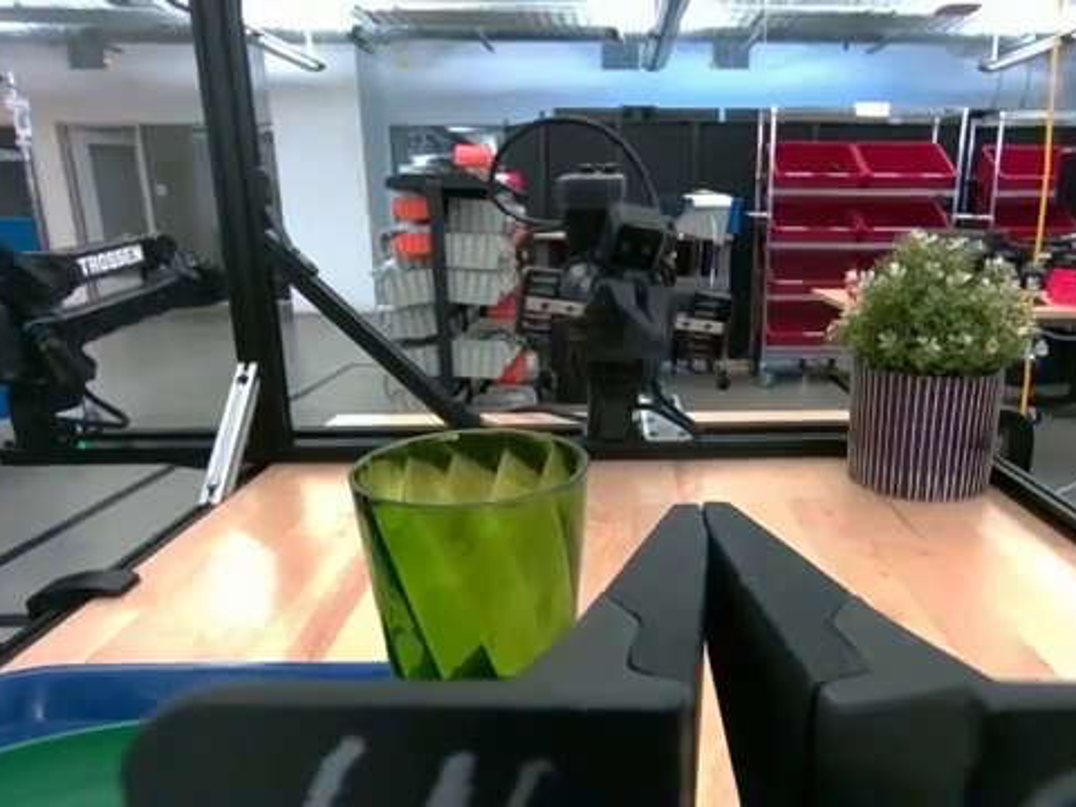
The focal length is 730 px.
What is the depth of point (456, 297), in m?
2.693
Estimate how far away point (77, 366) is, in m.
0.746
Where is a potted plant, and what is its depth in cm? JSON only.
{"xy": [933, 326], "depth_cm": 60.2}
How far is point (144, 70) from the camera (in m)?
4.733
